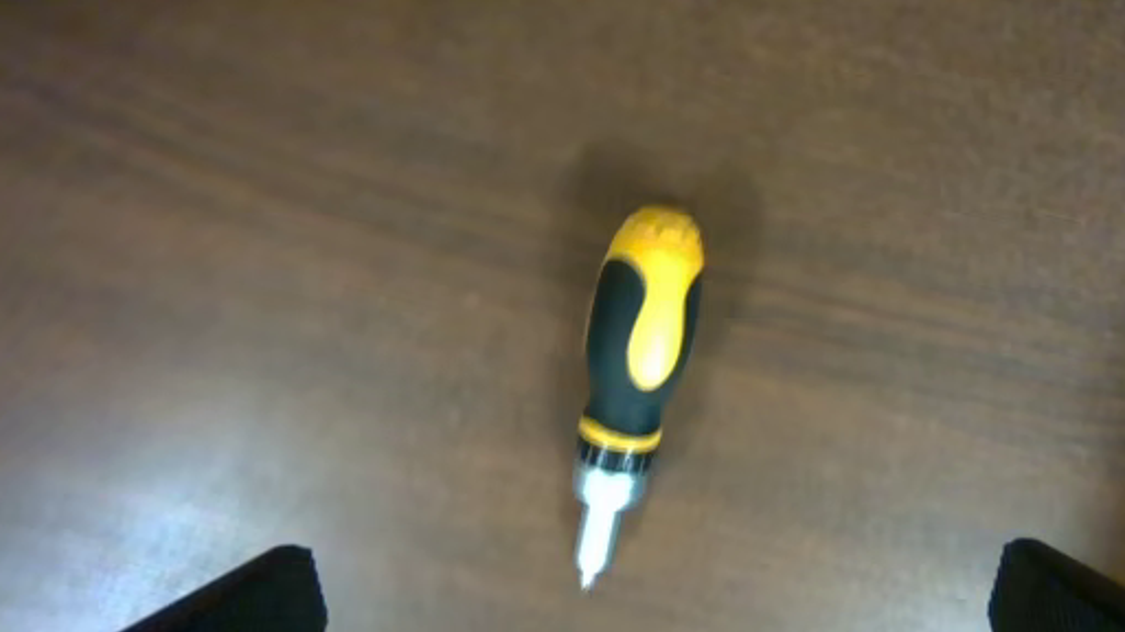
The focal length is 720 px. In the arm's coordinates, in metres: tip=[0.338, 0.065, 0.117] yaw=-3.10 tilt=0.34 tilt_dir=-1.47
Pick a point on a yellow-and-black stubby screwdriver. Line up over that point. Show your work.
Yellow-and-black stubby screwdriver: pixel (643, 319)
Going straight down, the gripper lands at: (666, 405)
Gap right in the picture ≈ -0.007 m
Gap up in the picture ≈ 0.025 m
Picture right, in the arm's axes = (cos(yaw), sin(yaw)) = (cos(-3.10), sin(-3.10)) = (-0.999, -0.042)
Picture up, in the arm's axes = (-sin(yaw), cos(yaw)) = (0.042, -0.999)
Move = gap right × picture right + gap up × picture up = -0.007 × (-0.999, -0.042) + 0.025 × (0.042, -0.999) = (0.008, -0.025) m
Target = tip + move = (0.338, 0.065) + (0.008, -0.025) = (0.346, 0.040) m
Length of the move = √(0.008² + (-0.025)²) = 0.026 m
Already lined up (within 0.02 m)? 0.026 ≥ 0.02, so no
